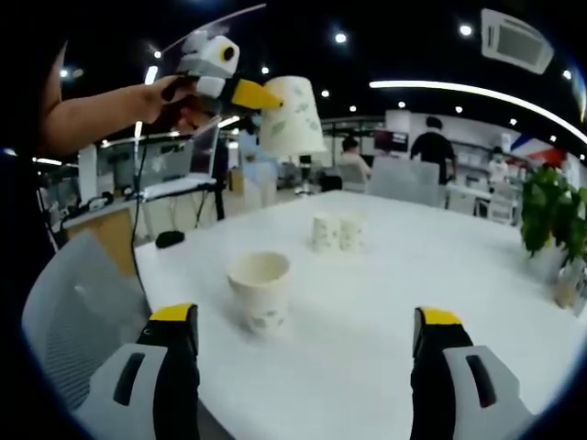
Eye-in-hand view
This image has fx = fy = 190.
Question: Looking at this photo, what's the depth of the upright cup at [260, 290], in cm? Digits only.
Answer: 18.2

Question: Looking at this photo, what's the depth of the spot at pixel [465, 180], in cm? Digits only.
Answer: 335.1

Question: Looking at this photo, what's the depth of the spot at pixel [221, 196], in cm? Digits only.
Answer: 79.2

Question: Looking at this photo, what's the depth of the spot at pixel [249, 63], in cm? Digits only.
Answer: 237.8

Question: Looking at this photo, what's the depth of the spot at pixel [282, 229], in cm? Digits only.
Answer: 59.6

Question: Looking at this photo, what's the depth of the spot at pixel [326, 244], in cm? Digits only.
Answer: 44.2

